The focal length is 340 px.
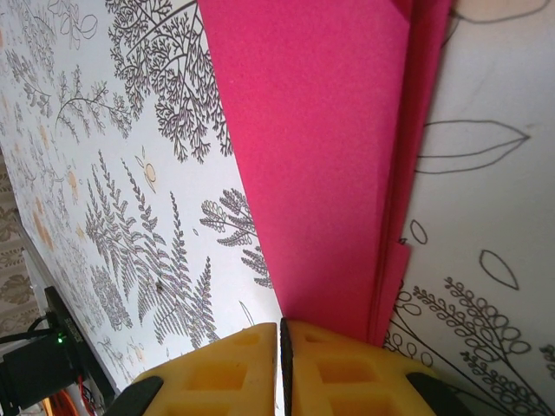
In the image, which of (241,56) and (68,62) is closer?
(241,56)

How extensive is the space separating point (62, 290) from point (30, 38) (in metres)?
0.292

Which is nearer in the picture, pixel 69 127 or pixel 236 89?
pixel 236 89

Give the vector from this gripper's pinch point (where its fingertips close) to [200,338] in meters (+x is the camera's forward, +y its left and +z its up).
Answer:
(0.047, 0.034, -0.019)

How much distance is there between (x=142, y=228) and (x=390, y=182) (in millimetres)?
126

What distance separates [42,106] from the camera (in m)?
0.230

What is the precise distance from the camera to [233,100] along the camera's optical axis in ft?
0.275

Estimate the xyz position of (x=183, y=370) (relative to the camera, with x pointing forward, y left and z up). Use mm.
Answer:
(65, 19, -31)

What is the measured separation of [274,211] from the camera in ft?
0.274

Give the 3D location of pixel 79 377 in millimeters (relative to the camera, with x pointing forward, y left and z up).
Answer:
(380, 228, -193)

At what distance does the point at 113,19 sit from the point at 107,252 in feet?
0.455

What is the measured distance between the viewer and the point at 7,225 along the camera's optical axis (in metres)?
0.571

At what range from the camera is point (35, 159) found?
302 millimetres

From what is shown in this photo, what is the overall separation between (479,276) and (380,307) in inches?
0.84

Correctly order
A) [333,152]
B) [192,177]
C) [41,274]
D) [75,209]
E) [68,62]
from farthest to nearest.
1. [41,274]
2. [75,209]
3. [68,62]
4. [192,177]
5. [333,152]

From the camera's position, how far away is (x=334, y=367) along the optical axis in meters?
0.070

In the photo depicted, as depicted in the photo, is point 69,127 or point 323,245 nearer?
point 323,245

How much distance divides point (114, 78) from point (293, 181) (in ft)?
0.333

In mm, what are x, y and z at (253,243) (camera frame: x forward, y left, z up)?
(97, 8, -10)

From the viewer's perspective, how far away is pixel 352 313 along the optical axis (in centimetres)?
7.5

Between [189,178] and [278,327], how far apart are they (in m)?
0.055

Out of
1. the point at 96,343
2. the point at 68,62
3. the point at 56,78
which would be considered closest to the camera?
the point at 68,62

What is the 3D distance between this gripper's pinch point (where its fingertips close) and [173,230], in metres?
0.063

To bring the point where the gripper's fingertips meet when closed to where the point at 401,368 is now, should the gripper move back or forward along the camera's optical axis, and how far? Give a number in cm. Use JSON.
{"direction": "back", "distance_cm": 2.9}

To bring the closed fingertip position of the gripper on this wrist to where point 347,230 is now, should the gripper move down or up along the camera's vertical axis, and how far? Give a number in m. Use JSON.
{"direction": "up", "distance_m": 0.031}

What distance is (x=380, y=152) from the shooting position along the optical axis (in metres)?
0.061

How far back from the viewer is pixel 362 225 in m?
0.067
